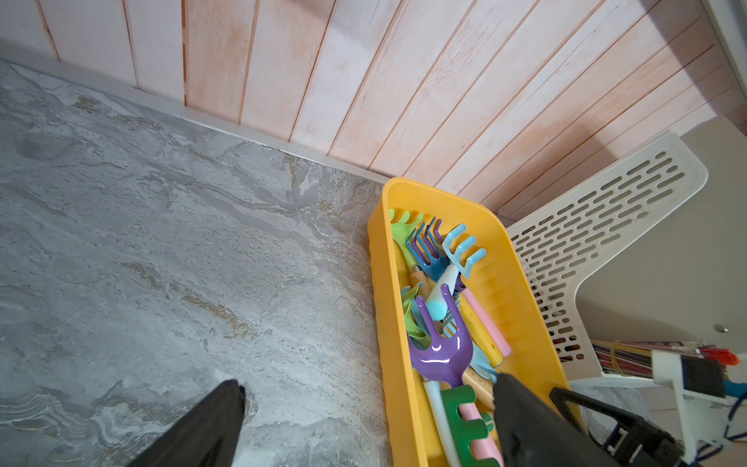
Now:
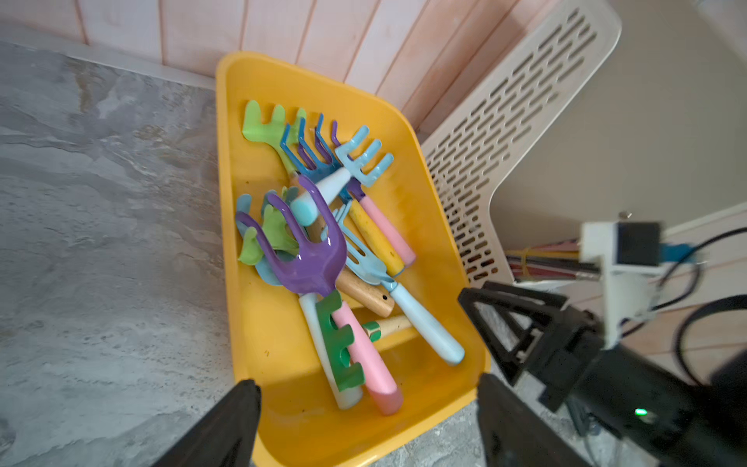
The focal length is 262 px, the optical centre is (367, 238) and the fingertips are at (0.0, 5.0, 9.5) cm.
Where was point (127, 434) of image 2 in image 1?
[312, 426]
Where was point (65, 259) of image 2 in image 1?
[283, 289]
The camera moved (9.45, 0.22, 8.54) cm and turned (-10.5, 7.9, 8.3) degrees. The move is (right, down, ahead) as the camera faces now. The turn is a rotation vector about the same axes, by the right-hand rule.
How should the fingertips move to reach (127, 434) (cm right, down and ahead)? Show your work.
Match in image 1: (312, 426)
Lens distortion: small
Corrected for the turn = (312, 426) rotated by (10.5, -7.9, -8.3) degrees = (304, 373)
Parallax in x = 304 - 127 = 177 px
Pixels from centre = 304 - 367 = -63 px
Depth = (focal length * move right - pixels from centre * move ahead) / parallax = (262 * 9.45 - (-63) * 8.54) / 177 = (2475.9 - (-538.02)) / 177 = 3013.92 / 177 = 17.0 cm
Right of the camera ≈ -15.6 cm
Down from the camera ≈ 11.9 cm
Offset = (right, down, depth) - fingertips = (-15.6, 11.9, 17.0) - (0.0, 5.0, 9.5) = (-15.6, 6.9, 7.5) cm
Is that point where the fingertips would close? no
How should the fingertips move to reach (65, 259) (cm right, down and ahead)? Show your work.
Match in image 1: (283, 289)
Lens distortion: small
Corrected for the turn = (283, 289) rotated by (10.5, -7.9, -8.3) degrees = (249, 256)
Parallax in x = 249 - 65 = 184 px
Pixels from centre = 249 - 367 = -118 px
Depth = (focal length * move right - pixels from centre * move ahead) / parallax = (262 * 9.45 - (-118) * 8.54) / 184 = (2475.9 - (-1007.72)) / 184 = 3483.62 / 184 = 18.9 cm
Right of the camera = (x - centre x) * depth / focal length = (65 - 367) * 18.9 / 262 = -21.8 cm
Down from the camera = (y - centre y) * depth / focal length = (259 - 238) * 18.9 / 262 = 1.5 cm
Offset = (right, down, depth) - fingertips = (-21.8, 1.5, 18.9) - (0.0, 5.0, 9.5) = (-21.8, -3.5, 9.4) cm
Is that point where the fingertips would close? no
